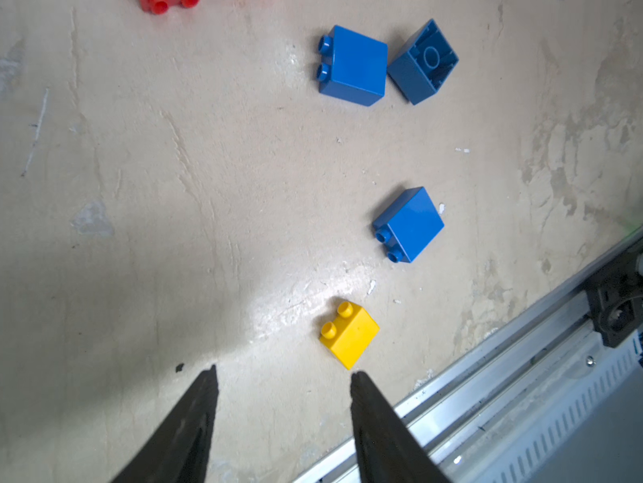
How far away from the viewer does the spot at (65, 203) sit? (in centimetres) 11.4
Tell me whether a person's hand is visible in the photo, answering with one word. No
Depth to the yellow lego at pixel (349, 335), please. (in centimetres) 16.8
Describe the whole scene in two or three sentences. Several plastic toy bricks in blue, yellow and red lie scattered on a scuffed, pale surface. Two dark gripper fingers reach in from the bottom edge. A metal rail with a black fitting runs across the lower right corner.
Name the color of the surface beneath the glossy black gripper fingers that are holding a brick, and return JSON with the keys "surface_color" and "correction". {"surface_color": "pale beige-gray", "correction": "The gripper fingers are not holding a brick; they are open and empty."}
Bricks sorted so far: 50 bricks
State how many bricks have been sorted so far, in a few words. 50 bricks
